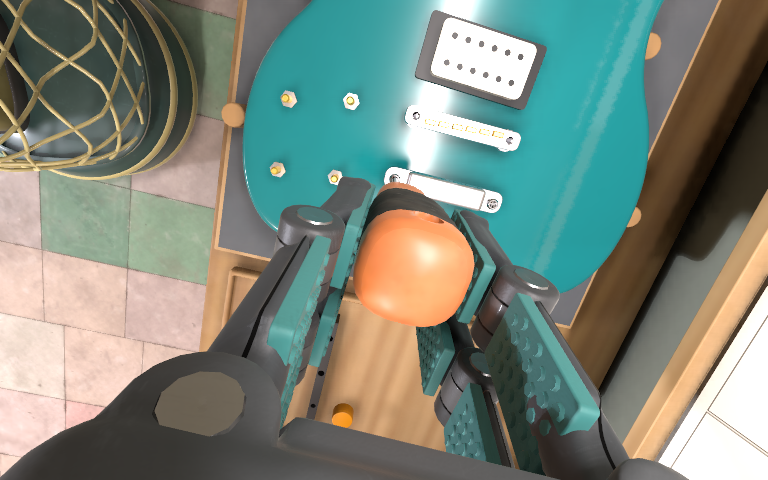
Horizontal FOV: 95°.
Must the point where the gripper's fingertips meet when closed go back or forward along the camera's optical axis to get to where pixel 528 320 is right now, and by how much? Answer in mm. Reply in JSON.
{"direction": "back", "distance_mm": 52}

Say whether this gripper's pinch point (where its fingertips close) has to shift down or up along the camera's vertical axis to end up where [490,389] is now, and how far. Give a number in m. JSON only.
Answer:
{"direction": "down", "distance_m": 0.028}

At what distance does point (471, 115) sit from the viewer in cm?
28.0

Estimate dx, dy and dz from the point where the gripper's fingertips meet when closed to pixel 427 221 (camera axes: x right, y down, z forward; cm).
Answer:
(0.7, -1.7, -3.6)

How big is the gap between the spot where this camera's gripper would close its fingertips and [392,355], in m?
0.303

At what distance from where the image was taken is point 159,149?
3.403 feet

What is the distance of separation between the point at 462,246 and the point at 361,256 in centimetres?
2.6

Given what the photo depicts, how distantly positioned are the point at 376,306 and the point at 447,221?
32 mm

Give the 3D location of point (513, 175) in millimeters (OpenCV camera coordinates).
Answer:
(107, -53, 294)

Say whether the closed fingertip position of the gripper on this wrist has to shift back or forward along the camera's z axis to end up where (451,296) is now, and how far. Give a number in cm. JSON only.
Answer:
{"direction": "back", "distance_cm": 3.7}

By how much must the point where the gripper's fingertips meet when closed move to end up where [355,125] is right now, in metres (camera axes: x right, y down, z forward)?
(-0.027, -0.103, 0.153)

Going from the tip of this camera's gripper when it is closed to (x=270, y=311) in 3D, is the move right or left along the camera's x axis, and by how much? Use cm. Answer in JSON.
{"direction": "left", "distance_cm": 2.1}

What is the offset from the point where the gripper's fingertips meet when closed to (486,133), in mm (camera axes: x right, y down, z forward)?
(72, -92, 136)

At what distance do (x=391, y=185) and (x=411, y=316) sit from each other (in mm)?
90

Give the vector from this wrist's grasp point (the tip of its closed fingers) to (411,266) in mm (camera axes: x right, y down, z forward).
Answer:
(3, -6, -41)

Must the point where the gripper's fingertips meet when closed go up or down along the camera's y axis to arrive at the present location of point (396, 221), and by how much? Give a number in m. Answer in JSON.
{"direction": "up", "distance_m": 0.017}

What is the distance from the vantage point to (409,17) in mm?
259

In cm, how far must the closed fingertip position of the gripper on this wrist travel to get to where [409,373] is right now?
32.0

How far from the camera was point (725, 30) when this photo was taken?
31.8cm

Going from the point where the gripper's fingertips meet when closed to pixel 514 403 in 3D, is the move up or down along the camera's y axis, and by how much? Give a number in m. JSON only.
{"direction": "down", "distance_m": 0.021}
